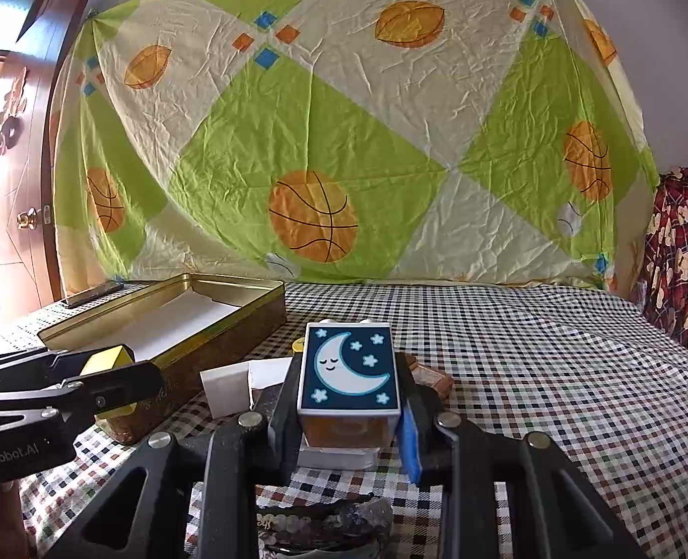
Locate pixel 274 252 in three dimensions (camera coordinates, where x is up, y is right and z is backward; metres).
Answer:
(0.048, -0.124, -0.536)

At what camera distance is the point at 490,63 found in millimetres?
405

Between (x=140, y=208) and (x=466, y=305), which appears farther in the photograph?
(x=140, y=208)

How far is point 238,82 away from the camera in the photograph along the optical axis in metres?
0.454

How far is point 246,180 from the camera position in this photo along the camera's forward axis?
500mm

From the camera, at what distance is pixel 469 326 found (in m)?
0.368

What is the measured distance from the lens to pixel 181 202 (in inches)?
21.07

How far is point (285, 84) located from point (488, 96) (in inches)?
14.11

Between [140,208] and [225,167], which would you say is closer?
[225,167]

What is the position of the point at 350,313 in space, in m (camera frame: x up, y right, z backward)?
(-0.047, 0.009, -0.430)

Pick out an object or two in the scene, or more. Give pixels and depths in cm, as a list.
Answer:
- moon block (349, 370): 9.5 cm
- tin (169, 308): 40.3 cm
- yellow block (102, 357): 12.1 cm
- sequined pouch (323, 531): 9.9 cm

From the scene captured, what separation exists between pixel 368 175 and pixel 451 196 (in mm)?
144

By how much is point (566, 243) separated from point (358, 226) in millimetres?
397

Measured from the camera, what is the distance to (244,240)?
540 mm

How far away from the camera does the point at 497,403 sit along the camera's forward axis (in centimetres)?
21.5

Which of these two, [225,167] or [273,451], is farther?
[225,167]

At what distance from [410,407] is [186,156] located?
1.936 feet

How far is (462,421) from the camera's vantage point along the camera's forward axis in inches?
2.96
